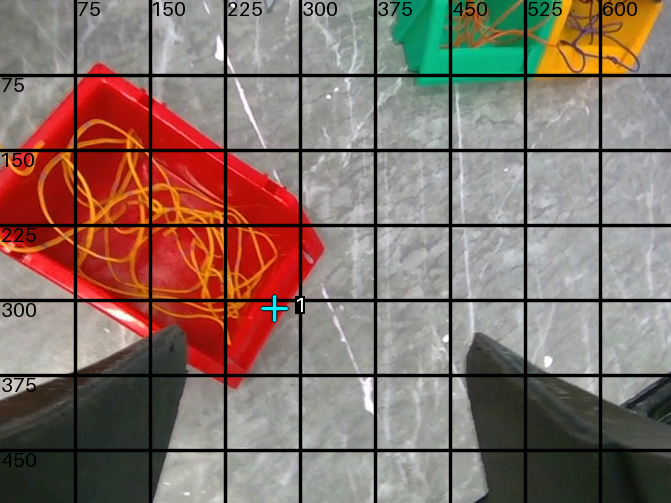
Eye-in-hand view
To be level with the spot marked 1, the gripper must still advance twelve centimetres.
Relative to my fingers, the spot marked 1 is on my left.
